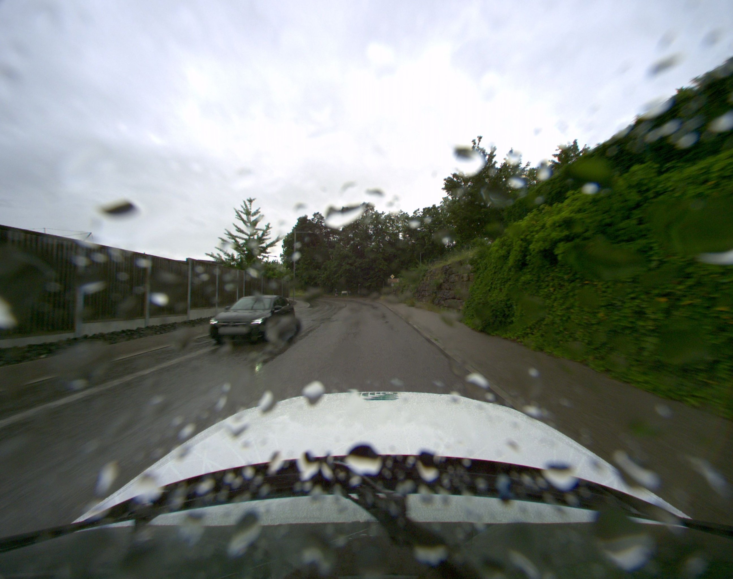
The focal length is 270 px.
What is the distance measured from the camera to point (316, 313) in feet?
62.0

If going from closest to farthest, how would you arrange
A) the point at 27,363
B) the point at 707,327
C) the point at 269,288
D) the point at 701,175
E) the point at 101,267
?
the point at 707,327, the point at 701,175, the point at 27,363, the point at 101,267, the point at 269,288

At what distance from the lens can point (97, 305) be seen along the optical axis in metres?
8.87

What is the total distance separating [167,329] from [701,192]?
1430 cm

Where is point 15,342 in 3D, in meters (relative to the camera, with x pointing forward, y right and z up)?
(6.91, -8.97, -1.37)

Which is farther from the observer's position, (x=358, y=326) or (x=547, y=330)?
(x=358, y=326)

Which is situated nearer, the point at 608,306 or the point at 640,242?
the point at 640,242

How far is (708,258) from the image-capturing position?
3675 millimetres

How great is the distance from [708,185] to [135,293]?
15250mm

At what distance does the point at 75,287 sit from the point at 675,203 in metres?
14.2

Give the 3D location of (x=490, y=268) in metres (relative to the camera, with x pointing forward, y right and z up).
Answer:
(10.48, 4.53, 0.75)

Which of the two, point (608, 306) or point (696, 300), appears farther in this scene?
point (608, 306)

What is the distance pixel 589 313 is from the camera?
5.31 meters

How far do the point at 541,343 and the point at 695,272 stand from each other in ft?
9.54

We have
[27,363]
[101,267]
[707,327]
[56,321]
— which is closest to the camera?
[707,327]

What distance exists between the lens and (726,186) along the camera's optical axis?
3.69m

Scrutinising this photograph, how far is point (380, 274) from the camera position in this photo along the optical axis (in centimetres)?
5533

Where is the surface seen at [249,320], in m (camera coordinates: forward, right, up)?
(8.64, -3.85, -1.01)

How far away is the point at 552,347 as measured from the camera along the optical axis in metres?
5.90

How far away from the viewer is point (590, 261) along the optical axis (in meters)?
5.55

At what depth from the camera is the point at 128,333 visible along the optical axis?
9353 mm

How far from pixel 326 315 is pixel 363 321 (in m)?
4.08

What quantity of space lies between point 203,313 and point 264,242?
36.9ft
